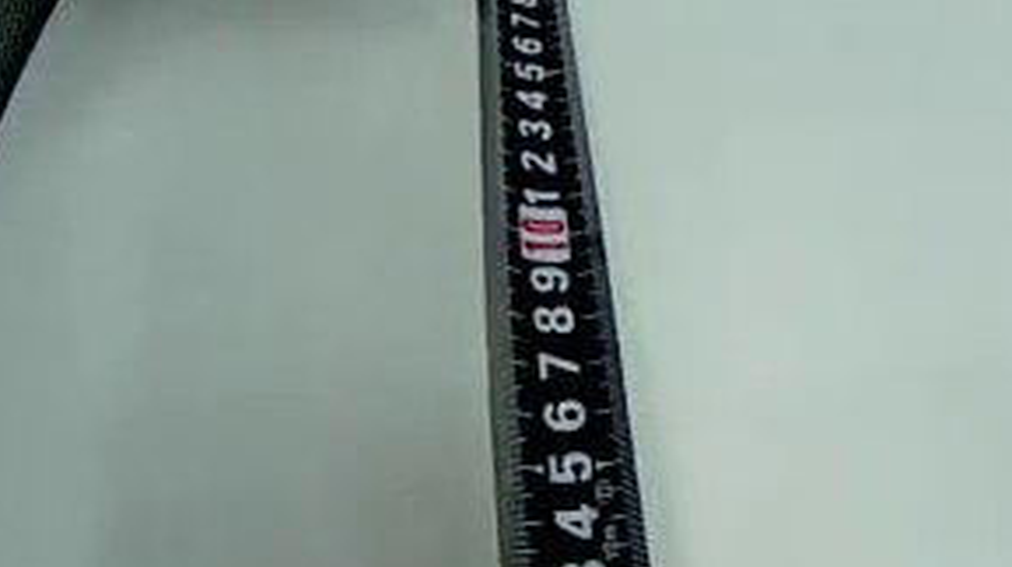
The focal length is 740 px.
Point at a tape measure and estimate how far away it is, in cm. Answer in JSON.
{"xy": [572, 523], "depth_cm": 12.6}
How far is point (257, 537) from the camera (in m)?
0.142
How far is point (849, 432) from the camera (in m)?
0.143
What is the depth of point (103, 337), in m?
0.164
